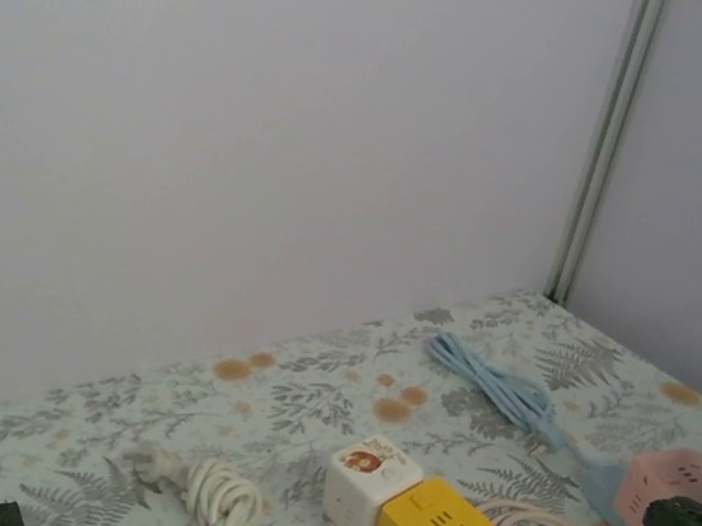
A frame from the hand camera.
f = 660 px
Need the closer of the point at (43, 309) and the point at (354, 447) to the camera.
Of the point at (43, 309) and the point at (354, 447), the camera is closer to the point at (354, 447).

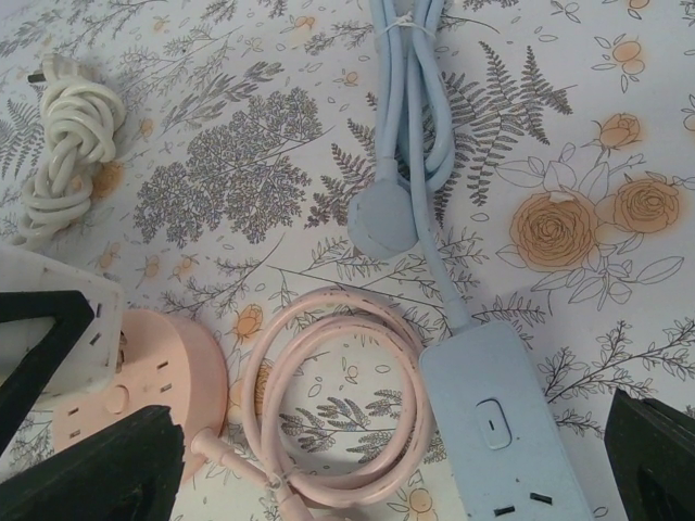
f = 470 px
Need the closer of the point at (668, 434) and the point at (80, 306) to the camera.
Of the point at (668, 434) and the point at (80, 306), the camera is closer to the point at (668, 434).

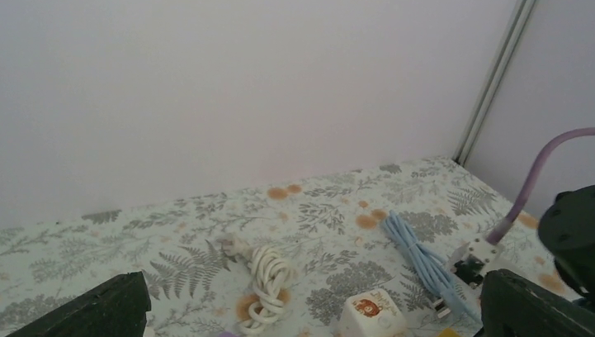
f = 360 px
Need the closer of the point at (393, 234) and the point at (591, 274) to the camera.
Of the point at (393, 234) and the point at (591, 274), the camera is closer to the point at (591, 274).

